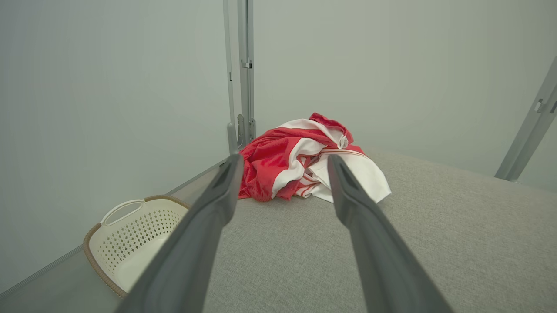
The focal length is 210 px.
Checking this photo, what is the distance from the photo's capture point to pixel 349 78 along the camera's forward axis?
76.3cm

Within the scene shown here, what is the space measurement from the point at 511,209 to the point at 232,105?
2.951 feet

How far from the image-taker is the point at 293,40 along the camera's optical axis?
808mm

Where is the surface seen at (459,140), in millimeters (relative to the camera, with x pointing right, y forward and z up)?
(585, 670, 28)

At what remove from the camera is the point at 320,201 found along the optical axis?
0.337m

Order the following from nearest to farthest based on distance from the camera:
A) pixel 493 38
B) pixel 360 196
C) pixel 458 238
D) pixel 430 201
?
pixel 360 196 → pixel 458 238 → pixel 430 201 → pixel 493 38

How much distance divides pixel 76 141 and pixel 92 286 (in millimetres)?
369

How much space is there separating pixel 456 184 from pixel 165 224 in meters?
0.774

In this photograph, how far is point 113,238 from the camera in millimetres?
580

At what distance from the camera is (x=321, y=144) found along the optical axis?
1.159 feet

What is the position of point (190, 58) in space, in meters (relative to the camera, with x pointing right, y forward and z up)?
(-0.290, 0.695, 0.301)

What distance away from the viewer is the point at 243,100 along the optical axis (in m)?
1.024

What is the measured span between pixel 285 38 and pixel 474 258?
0.832 m

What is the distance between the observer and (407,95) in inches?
27.42

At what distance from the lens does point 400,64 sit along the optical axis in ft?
2.208

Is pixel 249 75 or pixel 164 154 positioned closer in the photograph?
pixel 164 154

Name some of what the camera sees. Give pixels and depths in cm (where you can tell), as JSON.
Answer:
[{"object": "garment", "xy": [305, 161]}, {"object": "basket", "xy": [126, 234], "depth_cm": 61.0}]
